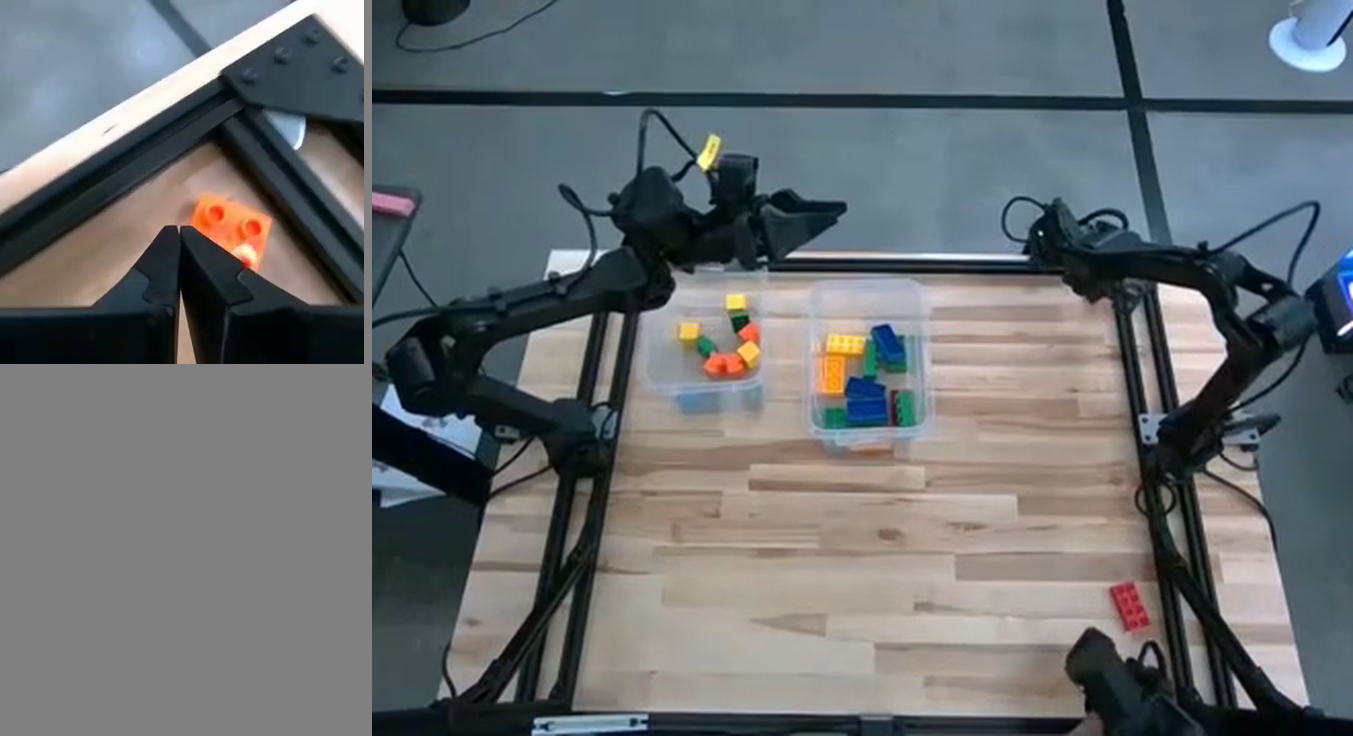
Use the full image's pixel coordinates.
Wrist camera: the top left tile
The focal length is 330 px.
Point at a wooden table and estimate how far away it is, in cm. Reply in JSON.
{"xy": [125, 227], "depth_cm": 15.6}
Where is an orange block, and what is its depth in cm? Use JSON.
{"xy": [231, 224], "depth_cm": 14.4}
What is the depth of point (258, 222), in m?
0.144
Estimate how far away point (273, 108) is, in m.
0.163
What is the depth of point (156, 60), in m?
1.180
